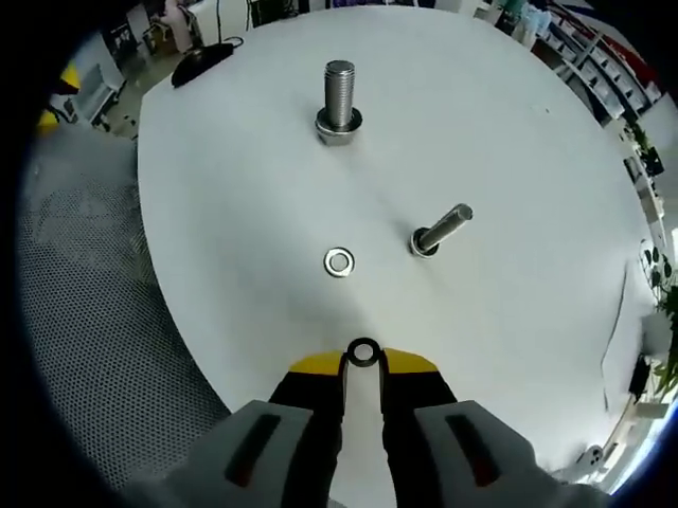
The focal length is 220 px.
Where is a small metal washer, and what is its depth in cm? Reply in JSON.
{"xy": [337, 251], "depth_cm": 14.4}
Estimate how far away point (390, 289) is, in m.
0.141
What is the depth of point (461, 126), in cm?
18.2
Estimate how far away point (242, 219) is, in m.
0.146
